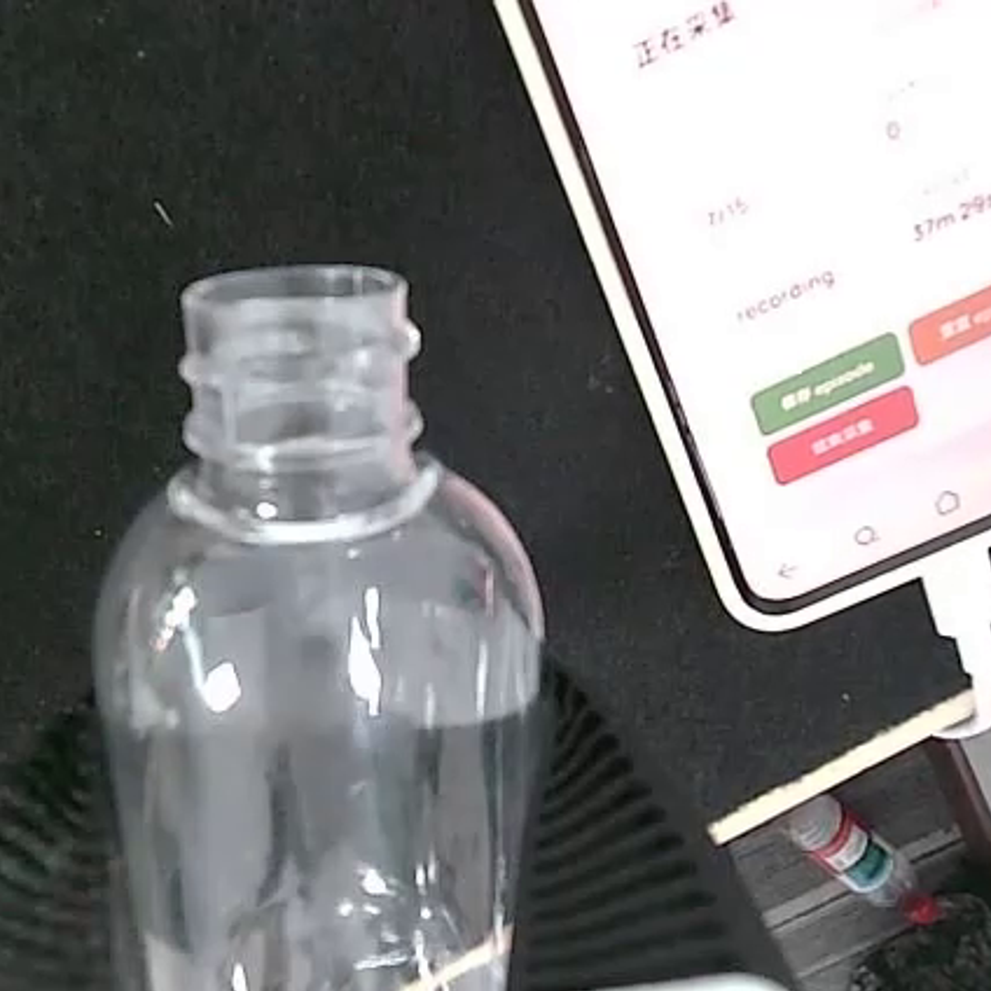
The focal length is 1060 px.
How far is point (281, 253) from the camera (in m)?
0.16
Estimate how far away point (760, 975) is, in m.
0.08
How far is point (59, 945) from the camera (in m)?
0.09
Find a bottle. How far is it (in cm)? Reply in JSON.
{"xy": [823, 828], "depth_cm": 139.6}
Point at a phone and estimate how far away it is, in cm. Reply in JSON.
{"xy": [854, 211], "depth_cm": 15.8}
